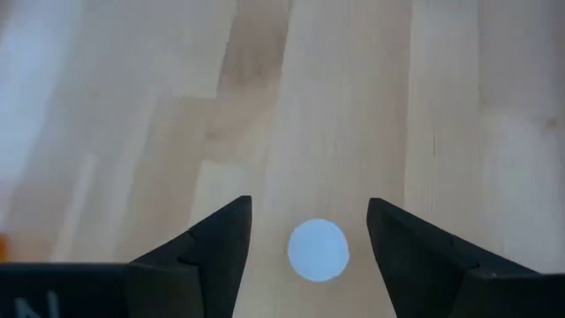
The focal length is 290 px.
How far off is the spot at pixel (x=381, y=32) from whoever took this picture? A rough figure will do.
22 cm
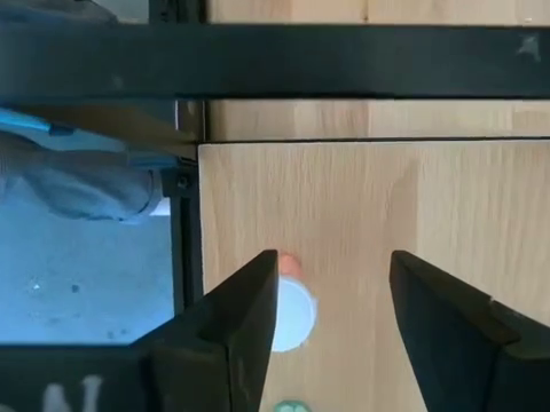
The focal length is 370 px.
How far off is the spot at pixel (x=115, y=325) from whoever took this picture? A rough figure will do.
103 cm
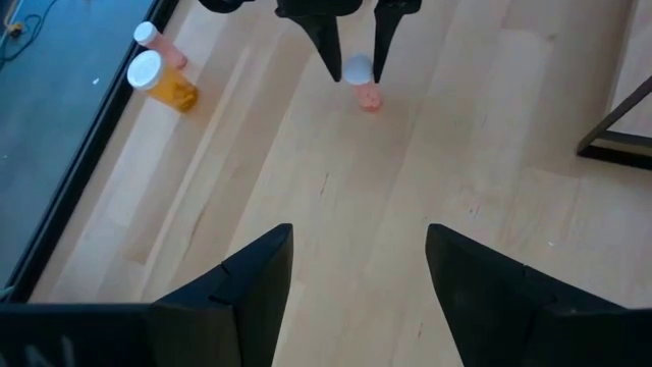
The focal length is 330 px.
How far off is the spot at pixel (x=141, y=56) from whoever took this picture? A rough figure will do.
36 cm
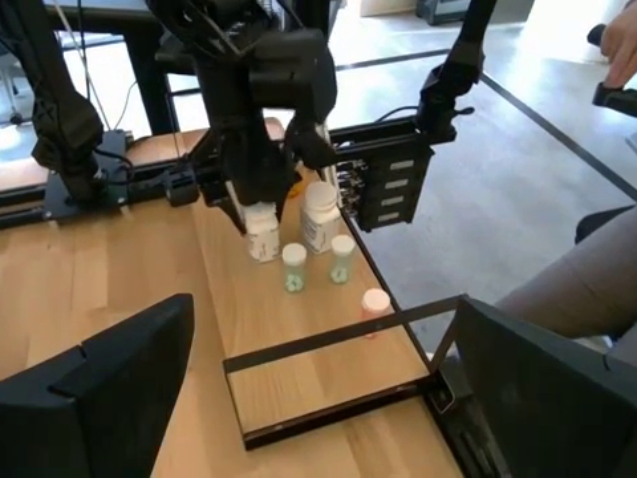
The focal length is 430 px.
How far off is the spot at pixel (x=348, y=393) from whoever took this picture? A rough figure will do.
43 cm
